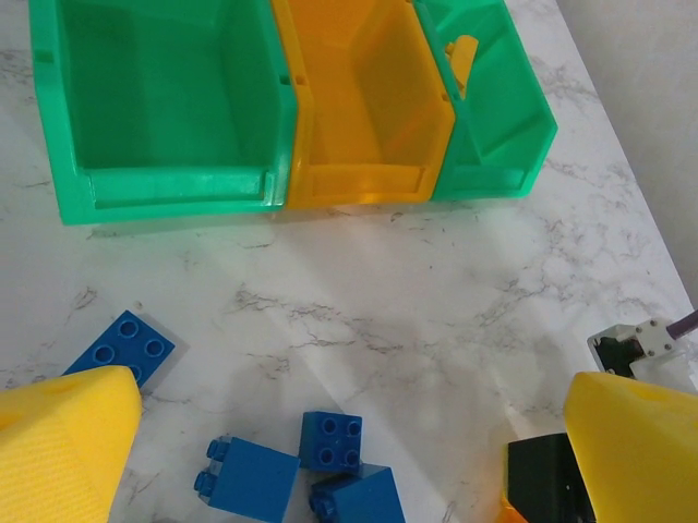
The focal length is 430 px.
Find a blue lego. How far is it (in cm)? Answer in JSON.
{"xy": [129, 343], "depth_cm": 21.4}
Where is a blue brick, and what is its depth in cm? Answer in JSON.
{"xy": [331, 436], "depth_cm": 24.4}
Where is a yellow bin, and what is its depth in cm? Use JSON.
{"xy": [376, 119], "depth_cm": 35.9}
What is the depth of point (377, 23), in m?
0.344
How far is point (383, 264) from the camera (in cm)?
32.8
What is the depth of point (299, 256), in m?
0.297
